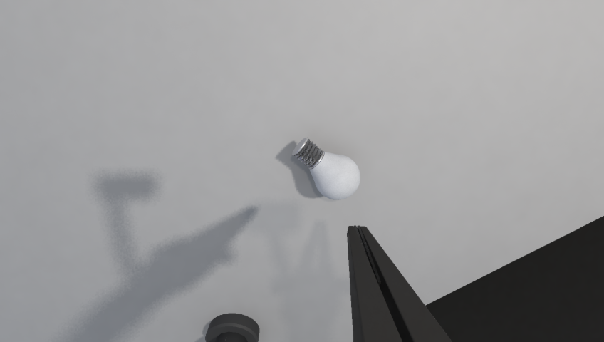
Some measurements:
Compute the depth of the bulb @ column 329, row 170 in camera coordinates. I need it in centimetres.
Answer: I'd say 23.4 centimetres.
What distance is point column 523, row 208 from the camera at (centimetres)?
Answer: Maybe 31.0 centimetres.
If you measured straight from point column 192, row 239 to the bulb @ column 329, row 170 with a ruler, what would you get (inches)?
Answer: They're about 8.9 inches apart.
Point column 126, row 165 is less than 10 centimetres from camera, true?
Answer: nope
